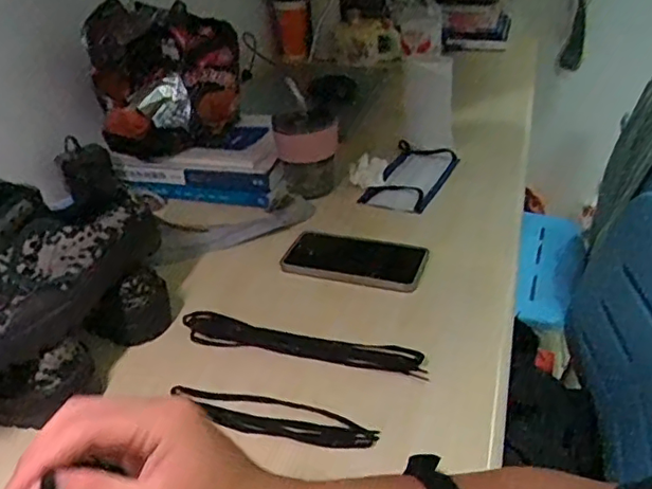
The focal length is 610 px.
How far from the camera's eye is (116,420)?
288 mm

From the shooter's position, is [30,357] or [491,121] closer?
[30,357]

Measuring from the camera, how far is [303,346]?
0.584 metres

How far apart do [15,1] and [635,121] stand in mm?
924

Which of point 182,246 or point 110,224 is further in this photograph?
point 182,246

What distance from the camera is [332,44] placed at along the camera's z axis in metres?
1.365

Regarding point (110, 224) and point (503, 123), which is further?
point (503, 123)

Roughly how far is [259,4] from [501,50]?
1.838 ft

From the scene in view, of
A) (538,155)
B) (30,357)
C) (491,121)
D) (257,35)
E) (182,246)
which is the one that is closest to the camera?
(30,357)

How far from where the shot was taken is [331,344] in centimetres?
57.7

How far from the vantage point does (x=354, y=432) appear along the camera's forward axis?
1.597 feet

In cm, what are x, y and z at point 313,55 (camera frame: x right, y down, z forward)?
(-3.0, -46.0, 148.3)

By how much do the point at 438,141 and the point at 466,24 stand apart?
295 mm

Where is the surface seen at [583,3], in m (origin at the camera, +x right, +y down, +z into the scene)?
(0.457, -0.427, 1.081)

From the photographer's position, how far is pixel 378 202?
79.2cm

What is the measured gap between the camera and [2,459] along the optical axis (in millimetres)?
491

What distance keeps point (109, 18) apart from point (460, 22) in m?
0.685

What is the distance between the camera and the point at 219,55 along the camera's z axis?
0.853 meters

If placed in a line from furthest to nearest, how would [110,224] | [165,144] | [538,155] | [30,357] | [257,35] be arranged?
[257,35], [538,155], [165,144], [110,224], [30,357]

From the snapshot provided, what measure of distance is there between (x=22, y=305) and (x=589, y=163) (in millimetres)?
1281

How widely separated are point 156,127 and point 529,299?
0.709m

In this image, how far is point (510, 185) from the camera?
53.72 inches

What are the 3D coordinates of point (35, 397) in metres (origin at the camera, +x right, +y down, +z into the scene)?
(-0.232, 0.122, 0.486)
